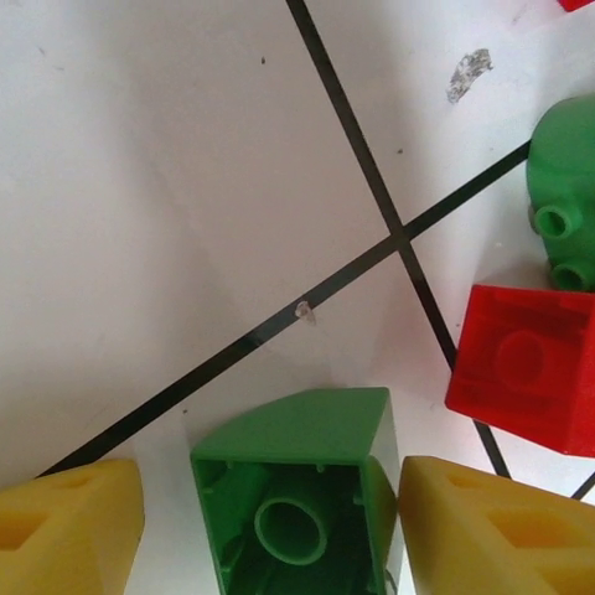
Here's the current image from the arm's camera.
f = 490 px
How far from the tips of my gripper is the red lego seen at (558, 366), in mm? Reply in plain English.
Straight-line range from the fingertips to the red lego seen at (558, 366): 62 millimeters.
